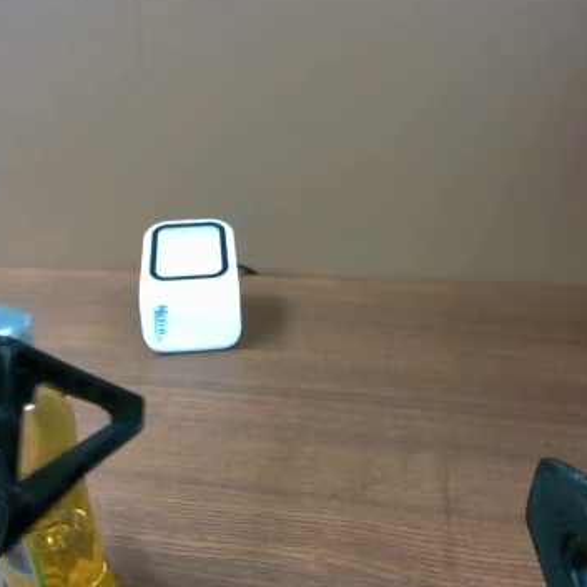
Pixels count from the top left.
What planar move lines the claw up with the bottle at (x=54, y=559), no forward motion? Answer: Left: 9.3 cm, down: 13.2 cm.
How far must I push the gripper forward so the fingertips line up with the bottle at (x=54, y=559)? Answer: 8.9 cm.
